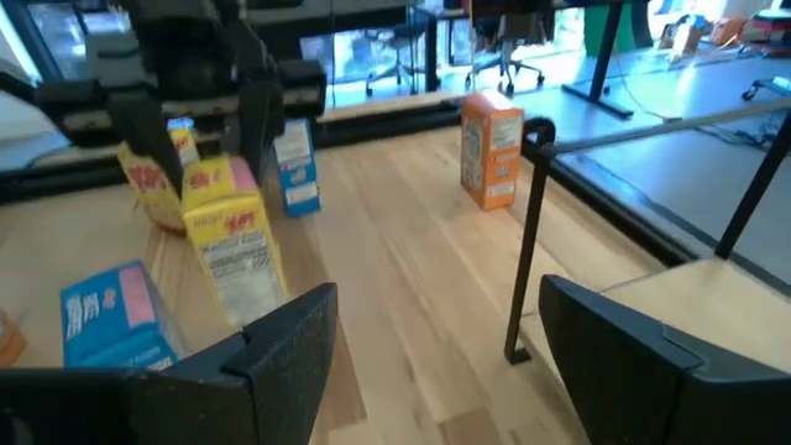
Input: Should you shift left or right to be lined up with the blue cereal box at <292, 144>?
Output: left
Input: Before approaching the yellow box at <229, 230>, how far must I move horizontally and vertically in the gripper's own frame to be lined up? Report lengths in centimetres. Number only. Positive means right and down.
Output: [-11.1, +2.9]
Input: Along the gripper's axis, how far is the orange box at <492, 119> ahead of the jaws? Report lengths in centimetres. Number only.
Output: 33.7
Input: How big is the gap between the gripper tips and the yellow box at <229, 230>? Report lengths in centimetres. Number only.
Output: 16.4
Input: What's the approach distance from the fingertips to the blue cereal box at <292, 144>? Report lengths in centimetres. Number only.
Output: 34.8
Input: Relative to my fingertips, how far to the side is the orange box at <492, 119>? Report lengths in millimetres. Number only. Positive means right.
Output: +82
